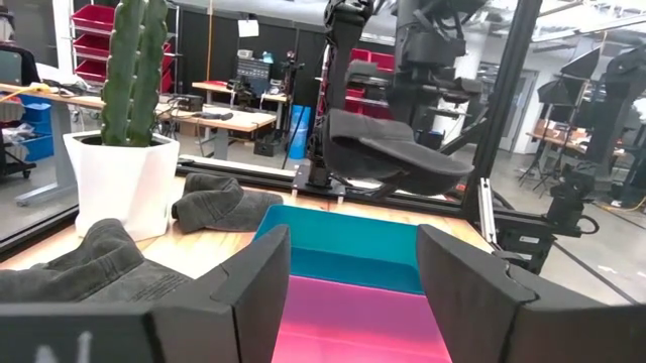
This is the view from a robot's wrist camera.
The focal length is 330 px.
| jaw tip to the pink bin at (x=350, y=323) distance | 28.2 centimetres |
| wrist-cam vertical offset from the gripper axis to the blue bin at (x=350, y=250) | 23.0 centimetres down |
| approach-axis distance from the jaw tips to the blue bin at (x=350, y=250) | 37.3 centimetres |
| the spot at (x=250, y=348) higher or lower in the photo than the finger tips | lower |
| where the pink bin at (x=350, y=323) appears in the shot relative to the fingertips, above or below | below |
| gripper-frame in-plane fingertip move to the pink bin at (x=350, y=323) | 1.7 centimetres right, 20.9 centimetres down |
